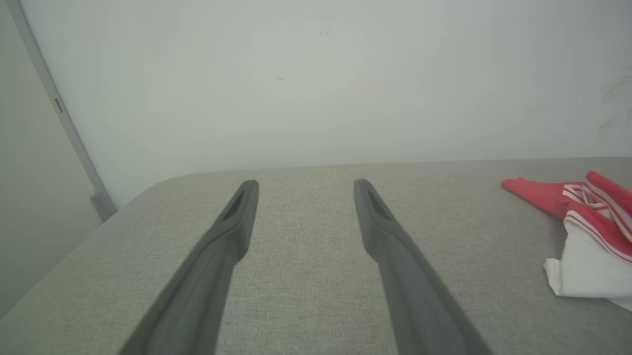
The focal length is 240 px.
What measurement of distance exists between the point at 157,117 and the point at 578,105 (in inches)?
44.01

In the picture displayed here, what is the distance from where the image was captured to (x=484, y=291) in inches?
8.95

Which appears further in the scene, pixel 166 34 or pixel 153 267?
pixel 166 34

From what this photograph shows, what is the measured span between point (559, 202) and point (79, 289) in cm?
59.6

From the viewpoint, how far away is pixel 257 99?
0.62m

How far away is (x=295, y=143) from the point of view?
66.9cm

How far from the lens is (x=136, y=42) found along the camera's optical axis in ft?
1.86

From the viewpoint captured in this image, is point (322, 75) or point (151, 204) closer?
point (151, 204)

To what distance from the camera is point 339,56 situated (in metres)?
0.57

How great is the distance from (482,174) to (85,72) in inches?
37.52

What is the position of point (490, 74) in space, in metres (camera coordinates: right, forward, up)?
(0.427, 0.567, 0.232)

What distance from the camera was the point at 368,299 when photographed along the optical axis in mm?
231

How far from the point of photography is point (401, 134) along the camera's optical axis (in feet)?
2.12

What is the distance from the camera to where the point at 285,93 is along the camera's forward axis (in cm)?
60.9

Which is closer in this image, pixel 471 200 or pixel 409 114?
pixel 471 200

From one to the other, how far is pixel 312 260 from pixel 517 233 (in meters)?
0.25

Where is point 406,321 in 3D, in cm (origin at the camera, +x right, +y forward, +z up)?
(2.3, 6.0, -3.9)

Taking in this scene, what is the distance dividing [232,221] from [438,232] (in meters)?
0.29

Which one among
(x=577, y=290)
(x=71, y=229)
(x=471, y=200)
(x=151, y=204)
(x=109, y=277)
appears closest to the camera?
(x=577, y=290)

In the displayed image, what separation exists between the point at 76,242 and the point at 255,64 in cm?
72.8

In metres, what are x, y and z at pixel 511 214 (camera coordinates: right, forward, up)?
(0.268, 0.317, -0.060)

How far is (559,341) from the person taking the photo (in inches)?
7.29

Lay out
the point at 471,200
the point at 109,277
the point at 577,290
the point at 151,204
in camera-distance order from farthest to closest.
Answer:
the point at 151,204 > the point at 471,200 > the point at 109,277 > the point at 577,290
